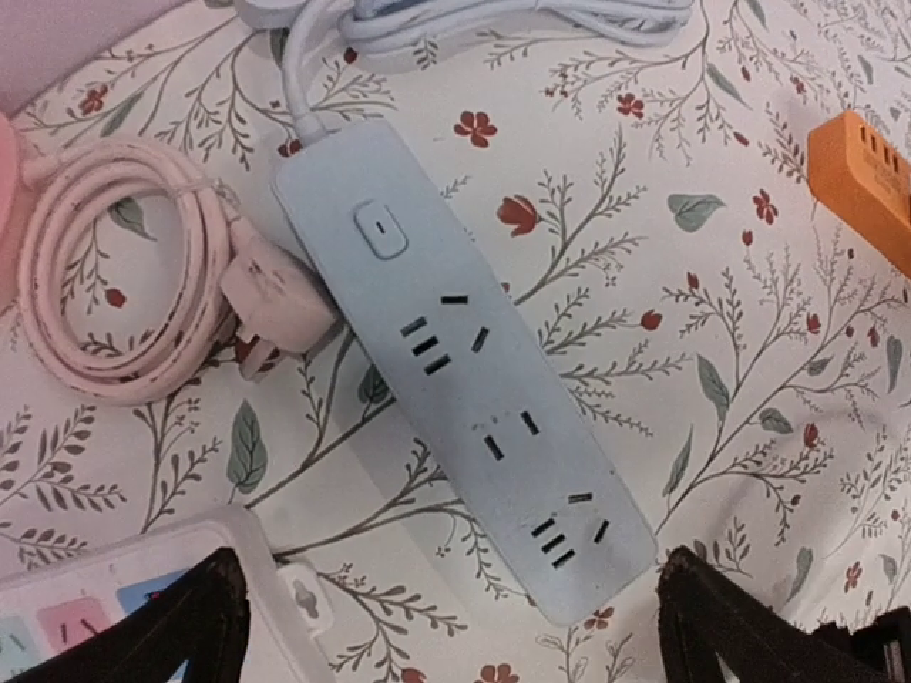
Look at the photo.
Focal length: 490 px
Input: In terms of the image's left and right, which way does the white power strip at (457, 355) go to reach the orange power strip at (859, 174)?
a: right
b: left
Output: a
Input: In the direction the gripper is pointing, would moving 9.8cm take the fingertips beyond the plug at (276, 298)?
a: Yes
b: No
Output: a
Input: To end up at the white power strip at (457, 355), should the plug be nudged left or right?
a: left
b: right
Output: b
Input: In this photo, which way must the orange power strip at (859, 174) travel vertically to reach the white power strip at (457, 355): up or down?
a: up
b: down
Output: b
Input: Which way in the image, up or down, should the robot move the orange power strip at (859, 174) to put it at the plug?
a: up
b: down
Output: b
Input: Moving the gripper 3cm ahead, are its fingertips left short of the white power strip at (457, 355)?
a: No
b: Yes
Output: b
